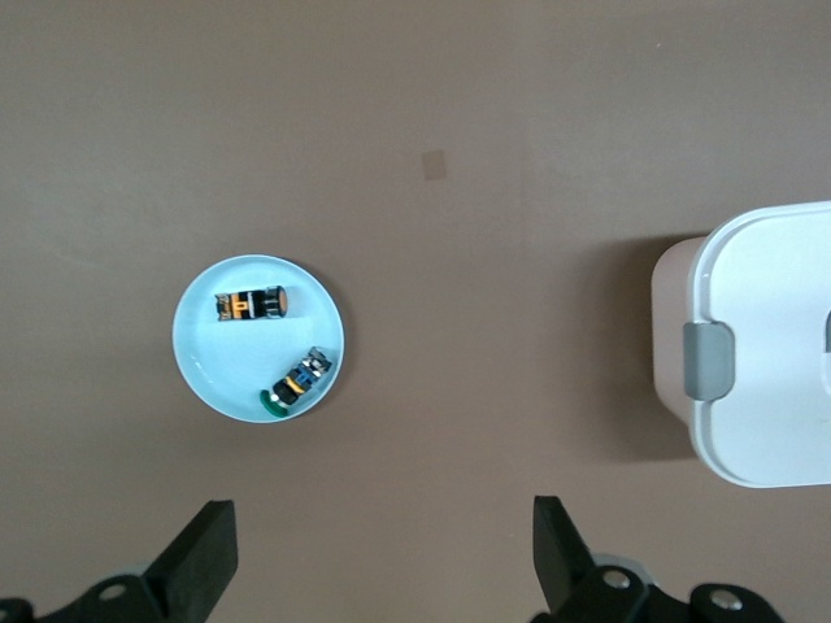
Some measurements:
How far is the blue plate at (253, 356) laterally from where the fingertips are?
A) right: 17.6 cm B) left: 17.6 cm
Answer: B) left: 17.6 cm
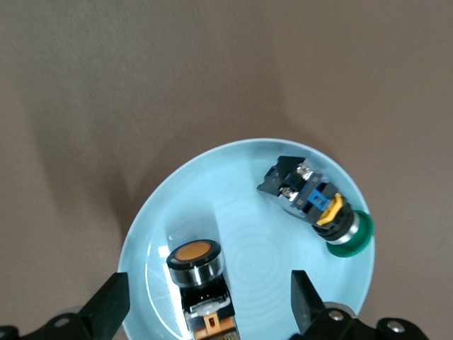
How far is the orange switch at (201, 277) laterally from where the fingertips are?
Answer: left: 0.5 cm
